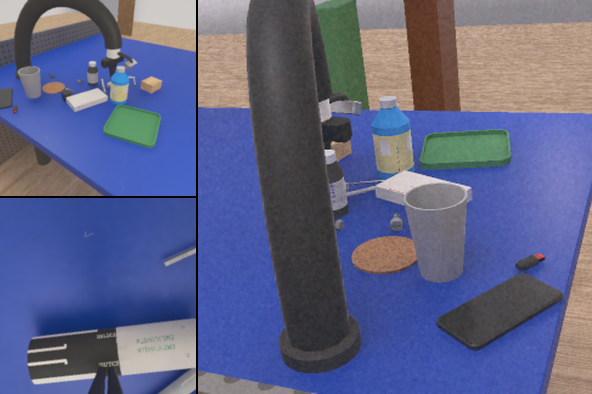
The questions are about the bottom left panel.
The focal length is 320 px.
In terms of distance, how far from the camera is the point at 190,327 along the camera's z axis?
11.6 cm

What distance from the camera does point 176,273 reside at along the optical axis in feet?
0.388

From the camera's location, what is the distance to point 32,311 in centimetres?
12.9

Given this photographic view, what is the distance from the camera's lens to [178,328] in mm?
117

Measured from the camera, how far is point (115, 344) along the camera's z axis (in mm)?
117
